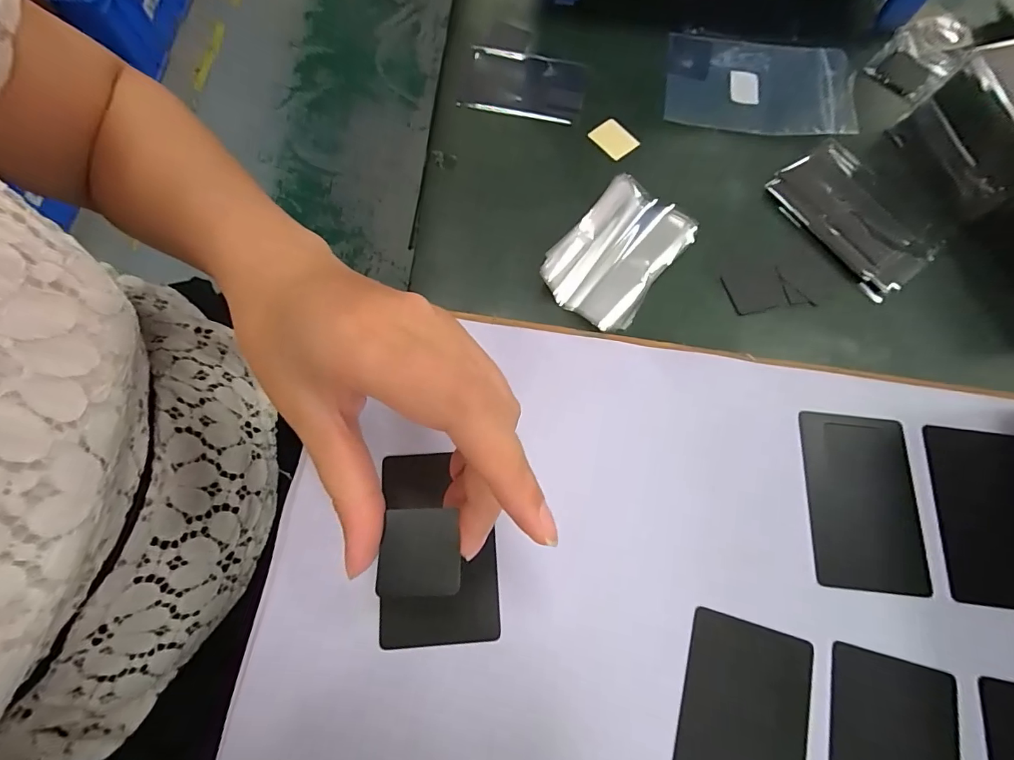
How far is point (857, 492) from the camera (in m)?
0.225
